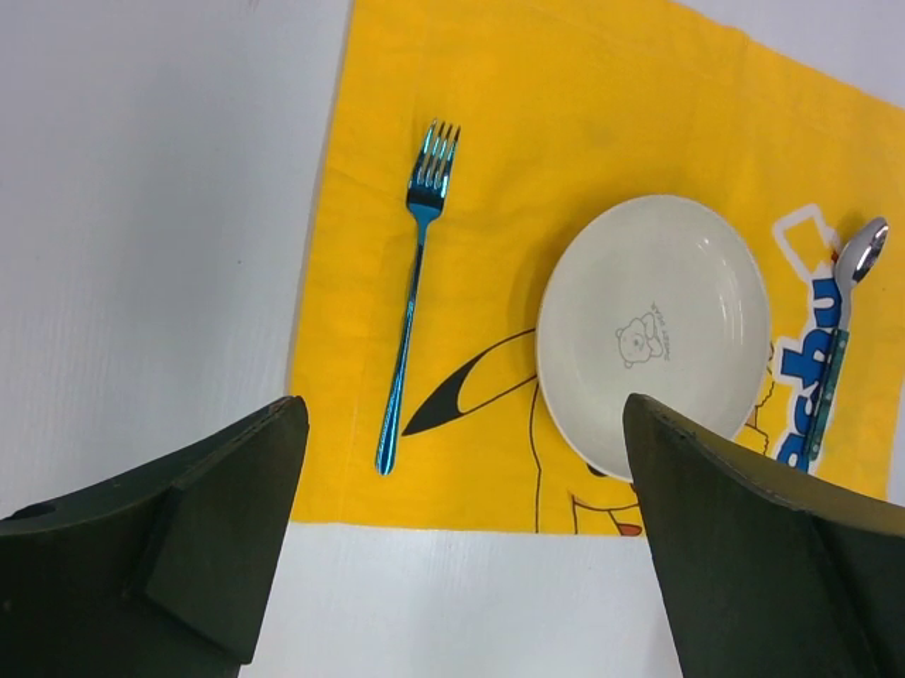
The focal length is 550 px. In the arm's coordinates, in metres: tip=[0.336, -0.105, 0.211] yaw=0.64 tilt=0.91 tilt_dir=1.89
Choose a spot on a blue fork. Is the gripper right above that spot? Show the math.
Blue fork: at (429, 182)
Spot straight below the gripper: (342, 366)
Offset right in the picture: about 0.051 m
Offset up in the picture: about 0.112 m
Picture right, in the arm's axes = (cos(yaw), sin(yaw)) = (cos(0.64), sin(0.64)) = (0.802, 0.597)
Picture up, in the arm's axes = (-sin(yaw), cos(yaw)) = (-0.597, 0.802)
Move = offset right * picture right + offset up * picture up = 0.051 * (0.802, 0.597) + 0.112 * (-0.597, 0.802) = (-0.026, 0.120) m
Target = tip + move = (0.336, -0.105) + (-0.026, 0.120) = (0.310, 0.015) m
Distance to move = sqrt((-0.026)^2 + 0.120^2) = 0.123 m
Lined up (within 0.02 m)? 0.123 >= 0.02, so no
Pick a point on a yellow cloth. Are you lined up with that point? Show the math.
Yellow cloth: at (591, 105)
Spot straight below the gripper: (342, 366)
Offset right in the picture: about 0.167 m
Offset up in the picture: about 0.175 m
Picture right, in the arm's axes = (cos(yaw), sin(yaw)) = (cos(0.64), sin(0.64)) = (0.802, 0.597)
Picture up, in the arm's axes = (-sin(yaw), cos(yaw)) = (-0.597, 0.802)
Move = offset right * picture right + offset up * picture up = 0.167 * (0.802, 0.597) + 0.175 * (-0.597, 0.802) = (0.029, 0.240) m
Target = tip + move = (0.336, -0.105) + (0.029, 0.240) = (0.365, 0.135) m
Distance to move = sqrt(0.029^2 + 0.240^2) = 0.242 m
Lined up (within 0.02 m)? 0.242 >= 0.02, so no
